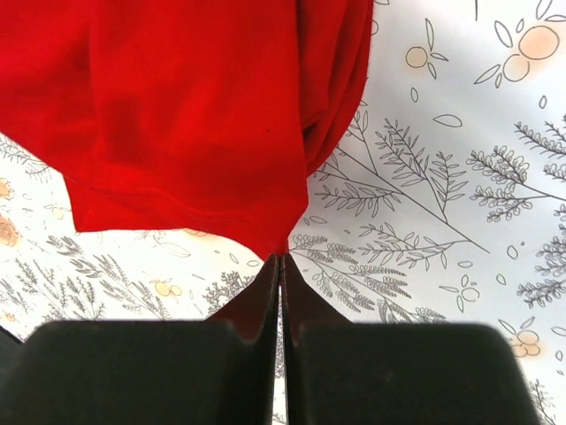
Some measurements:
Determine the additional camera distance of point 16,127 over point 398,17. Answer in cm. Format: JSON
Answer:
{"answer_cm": 2.4}
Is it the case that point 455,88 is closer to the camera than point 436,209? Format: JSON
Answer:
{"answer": true}
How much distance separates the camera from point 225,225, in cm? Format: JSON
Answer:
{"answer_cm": 16.6}
